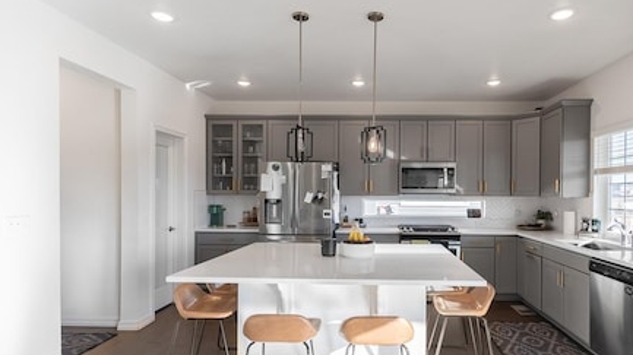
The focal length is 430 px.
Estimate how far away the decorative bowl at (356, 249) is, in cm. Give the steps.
Edges: (338, 249), (375, 250)
Real size ≈ 24.8 cm
Apparent size = √((375 − 338)² + (250 − 249)²) = 37 px
Distance from the camera = focal length × real size / apparent size = 430 × 24.8 / 37 = 288.2 cm
